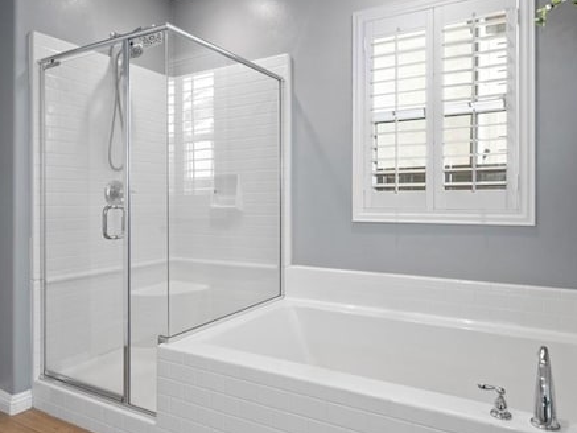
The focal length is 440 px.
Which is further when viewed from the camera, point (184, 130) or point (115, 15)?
point (115, 15)

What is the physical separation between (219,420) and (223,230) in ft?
3.07

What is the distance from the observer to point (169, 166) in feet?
6.86

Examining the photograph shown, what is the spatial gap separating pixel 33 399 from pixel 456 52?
301 centimetres

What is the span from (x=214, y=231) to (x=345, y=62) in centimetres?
129

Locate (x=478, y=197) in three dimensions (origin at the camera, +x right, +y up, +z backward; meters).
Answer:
(1.00, 0.10, -2.25)

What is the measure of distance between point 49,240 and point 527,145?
2624 mm

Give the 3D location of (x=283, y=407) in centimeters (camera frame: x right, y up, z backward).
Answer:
(-2, -72, -167)

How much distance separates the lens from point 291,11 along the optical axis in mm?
2813

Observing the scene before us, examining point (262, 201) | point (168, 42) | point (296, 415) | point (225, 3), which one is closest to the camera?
point (296, 415)

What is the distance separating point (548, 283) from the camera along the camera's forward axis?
212cm

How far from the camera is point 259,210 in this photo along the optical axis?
2.62 m

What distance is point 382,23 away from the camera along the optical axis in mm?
2488

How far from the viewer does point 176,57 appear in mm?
2089

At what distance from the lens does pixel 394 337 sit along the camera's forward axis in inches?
93.3

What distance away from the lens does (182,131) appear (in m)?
2.13

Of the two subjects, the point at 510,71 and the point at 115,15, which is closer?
the point at 510,71

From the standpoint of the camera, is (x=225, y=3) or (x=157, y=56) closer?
(x=157, y=56)

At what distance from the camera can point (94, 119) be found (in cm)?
236

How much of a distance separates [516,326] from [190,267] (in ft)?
5.44

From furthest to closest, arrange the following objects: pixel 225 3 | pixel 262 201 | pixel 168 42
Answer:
1. pixel 225 3
2. pixel 262 201
3. pixel 168 42

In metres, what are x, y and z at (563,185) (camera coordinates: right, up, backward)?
(1.34, 0.15, -2.06)

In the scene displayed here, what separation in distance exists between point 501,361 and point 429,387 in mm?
372
